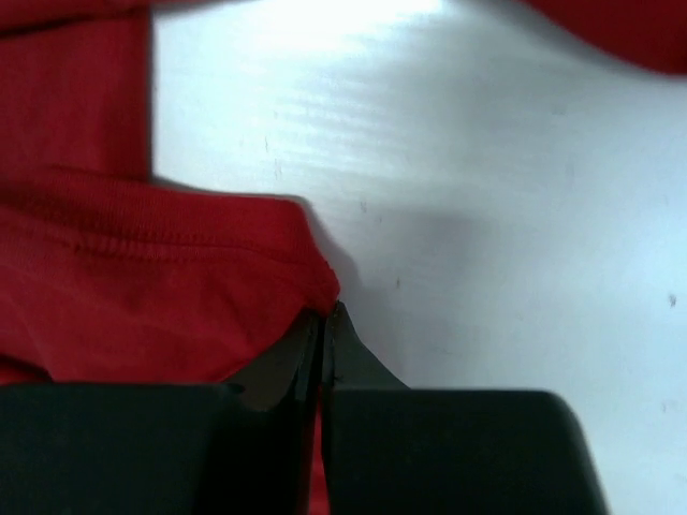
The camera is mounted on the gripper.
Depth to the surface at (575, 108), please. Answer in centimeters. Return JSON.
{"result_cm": 11}
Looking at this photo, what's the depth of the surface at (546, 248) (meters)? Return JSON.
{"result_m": 0.12}
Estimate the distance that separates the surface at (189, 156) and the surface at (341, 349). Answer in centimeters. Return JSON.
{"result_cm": 8}
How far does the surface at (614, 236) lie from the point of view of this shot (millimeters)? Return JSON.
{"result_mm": 119}
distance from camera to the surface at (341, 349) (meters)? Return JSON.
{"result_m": 0.10}
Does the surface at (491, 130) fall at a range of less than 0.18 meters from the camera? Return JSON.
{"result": true}
